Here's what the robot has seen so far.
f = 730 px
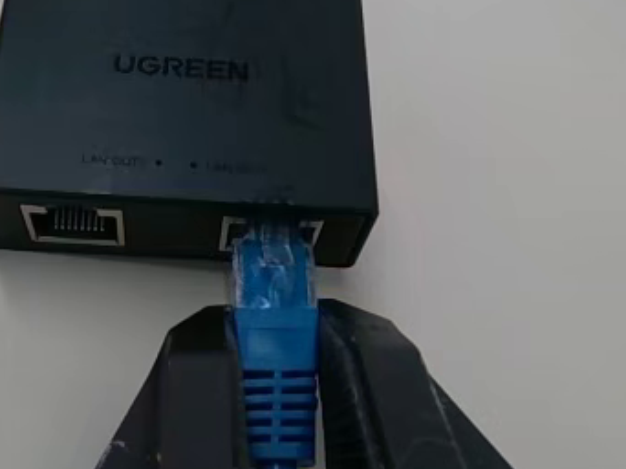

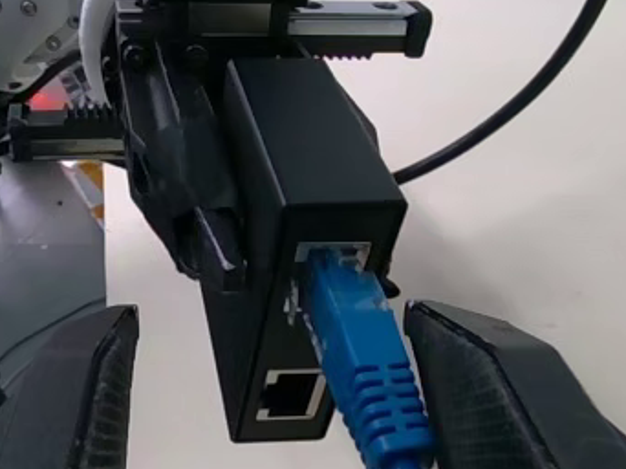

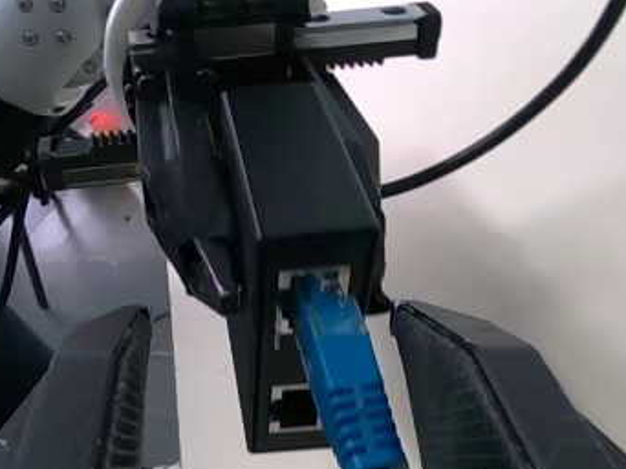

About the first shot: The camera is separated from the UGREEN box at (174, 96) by 0.101 meters.
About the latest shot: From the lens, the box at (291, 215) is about 0.114 meters away.
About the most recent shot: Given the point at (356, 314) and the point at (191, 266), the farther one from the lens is the point at (191, 266).
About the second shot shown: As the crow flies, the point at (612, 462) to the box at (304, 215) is 0.052 meters.
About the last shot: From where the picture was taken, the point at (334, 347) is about 0.105 meters away.
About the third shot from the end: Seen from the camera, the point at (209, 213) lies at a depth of 0.098 meters.
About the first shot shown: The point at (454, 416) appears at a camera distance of 0.070 meters.
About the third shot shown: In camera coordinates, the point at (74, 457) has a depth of 0.062 meters.
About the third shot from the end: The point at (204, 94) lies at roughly 0.103 meters from the camera.
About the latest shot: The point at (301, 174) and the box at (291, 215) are 0.010 meters apart.
